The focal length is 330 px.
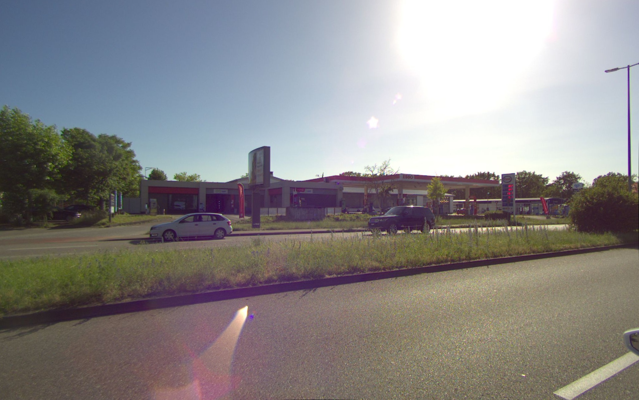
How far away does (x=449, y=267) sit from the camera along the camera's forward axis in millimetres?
7460

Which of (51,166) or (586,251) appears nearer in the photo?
(586,251)

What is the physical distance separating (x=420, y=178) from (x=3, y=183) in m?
47.1

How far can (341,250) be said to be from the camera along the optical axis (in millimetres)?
7484

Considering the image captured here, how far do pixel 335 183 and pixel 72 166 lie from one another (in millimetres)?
31204

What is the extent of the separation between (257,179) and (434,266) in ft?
62.6

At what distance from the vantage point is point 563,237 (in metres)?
11.6

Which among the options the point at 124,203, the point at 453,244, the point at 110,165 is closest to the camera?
the point at 453,244

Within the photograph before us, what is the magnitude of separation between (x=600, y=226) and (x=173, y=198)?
147 ft

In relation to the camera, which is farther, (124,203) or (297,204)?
(124,203)

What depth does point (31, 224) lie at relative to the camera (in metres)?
21.8

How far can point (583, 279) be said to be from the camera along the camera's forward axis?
6440 millimetres

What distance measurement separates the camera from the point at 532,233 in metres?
11.5

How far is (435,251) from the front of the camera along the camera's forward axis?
8.09m

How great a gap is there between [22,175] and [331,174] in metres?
34.4

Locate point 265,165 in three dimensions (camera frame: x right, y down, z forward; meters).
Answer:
(-4.09, -2.56, 23.74)

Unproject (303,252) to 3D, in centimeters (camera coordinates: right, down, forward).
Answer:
(-40, 107, 723)

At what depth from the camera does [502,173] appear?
46113 mm

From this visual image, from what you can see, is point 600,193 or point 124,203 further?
point 124,203

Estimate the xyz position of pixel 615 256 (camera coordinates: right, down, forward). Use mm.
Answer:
(8397, 1487, 9383)

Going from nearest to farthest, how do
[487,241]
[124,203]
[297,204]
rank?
[487,241] → [297,204] → [124,203]

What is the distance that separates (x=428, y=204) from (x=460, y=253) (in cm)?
6070

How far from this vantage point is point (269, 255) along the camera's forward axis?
6759 mm
